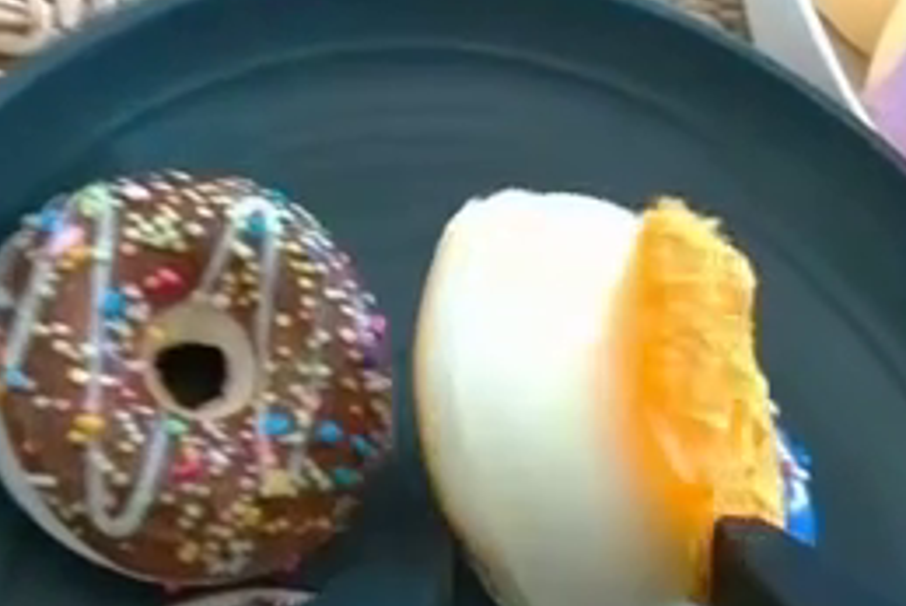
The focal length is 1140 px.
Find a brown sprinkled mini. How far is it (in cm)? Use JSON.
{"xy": [180, 376], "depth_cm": 12.7}
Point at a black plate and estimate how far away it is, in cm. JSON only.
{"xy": [400, 78], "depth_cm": 15.8}
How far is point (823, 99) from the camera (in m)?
0.182
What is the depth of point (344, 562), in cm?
9.1
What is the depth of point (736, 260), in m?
0.115
